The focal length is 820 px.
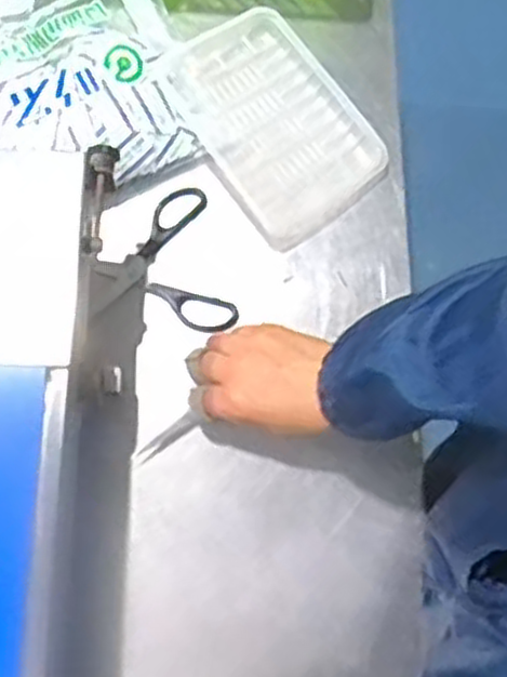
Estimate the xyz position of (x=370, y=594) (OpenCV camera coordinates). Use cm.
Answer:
(8.5, 18.6, 63.1)

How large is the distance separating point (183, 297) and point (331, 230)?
13.7cm

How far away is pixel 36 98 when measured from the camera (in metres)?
0.647

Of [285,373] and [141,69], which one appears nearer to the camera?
[285,373]

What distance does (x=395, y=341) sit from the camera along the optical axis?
1.625 feet

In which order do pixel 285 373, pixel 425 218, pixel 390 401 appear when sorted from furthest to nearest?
1. pixel 425 218
2. pixel 285 373
3. pixel 390 401

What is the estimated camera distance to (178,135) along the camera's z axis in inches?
26.20

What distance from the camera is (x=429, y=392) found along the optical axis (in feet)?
1.547

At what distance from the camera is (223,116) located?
0.688m

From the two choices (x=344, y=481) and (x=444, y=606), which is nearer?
(x=444, y=606)

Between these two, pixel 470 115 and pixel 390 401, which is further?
pixel 470 115

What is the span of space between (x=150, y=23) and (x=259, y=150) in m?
0.154

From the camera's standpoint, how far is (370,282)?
675 millimetres

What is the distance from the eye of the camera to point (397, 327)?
500 mm

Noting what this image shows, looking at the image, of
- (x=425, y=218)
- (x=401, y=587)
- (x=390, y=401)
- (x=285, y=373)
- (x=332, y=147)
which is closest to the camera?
(x=390, y=401)

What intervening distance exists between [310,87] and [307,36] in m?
0.054

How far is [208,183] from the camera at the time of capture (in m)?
0.688

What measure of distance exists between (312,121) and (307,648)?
41.9 cm

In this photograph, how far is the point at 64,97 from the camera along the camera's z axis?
25.45 inches

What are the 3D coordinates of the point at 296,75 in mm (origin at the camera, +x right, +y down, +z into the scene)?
(38, -233, 709)

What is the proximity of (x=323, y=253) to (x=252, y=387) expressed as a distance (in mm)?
165

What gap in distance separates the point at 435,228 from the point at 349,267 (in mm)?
873

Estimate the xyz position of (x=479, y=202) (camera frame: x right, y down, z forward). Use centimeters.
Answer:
(43.5, -26.4, 159.1)
